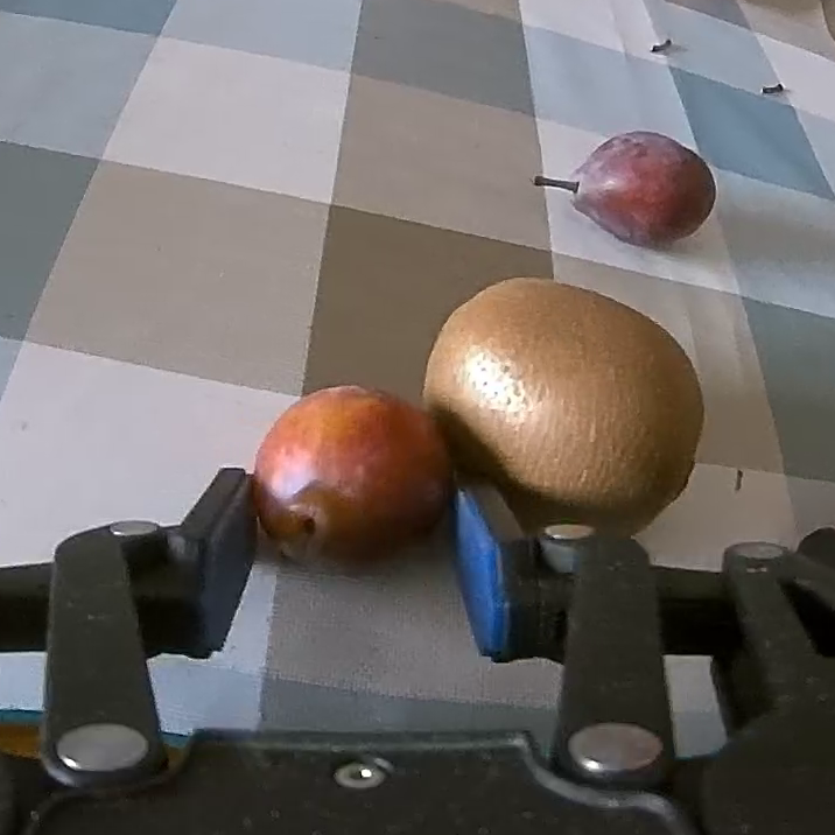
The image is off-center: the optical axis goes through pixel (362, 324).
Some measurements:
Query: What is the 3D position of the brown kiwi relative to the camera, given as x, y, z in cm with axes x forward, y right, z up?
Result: (15.6, 3.7, -2.2)
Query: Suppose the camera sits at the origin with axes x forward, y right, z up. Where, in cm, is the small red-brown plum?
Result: (14.4, -0.2, -3.4)
